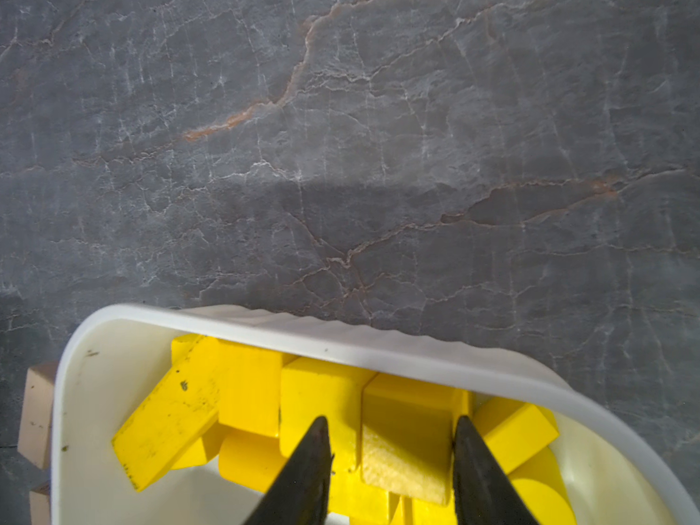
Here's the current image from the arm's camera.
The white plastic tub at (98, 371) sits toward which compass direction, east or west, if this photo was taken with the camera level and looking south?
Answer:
East.
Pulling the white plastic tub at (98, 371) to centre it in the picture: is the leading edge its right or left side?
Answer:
Right.
